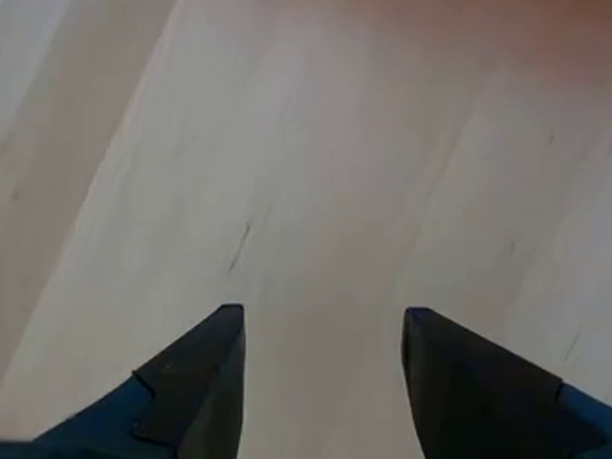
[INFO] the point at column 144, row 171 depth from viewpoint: 25.4 centimetres.
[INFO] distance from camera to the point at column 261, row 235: 25.0 centimetres.
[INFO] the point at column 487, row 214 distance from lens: 24.9 centimetres.
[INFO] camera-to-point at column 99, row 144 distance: 25.6 centimetres.
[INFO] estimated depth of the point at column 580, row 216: 24.8 centimetres.
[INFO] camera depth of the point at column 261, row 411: 24.3 centimetres.
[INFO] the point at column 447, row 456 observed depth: 9.1 centimetres.
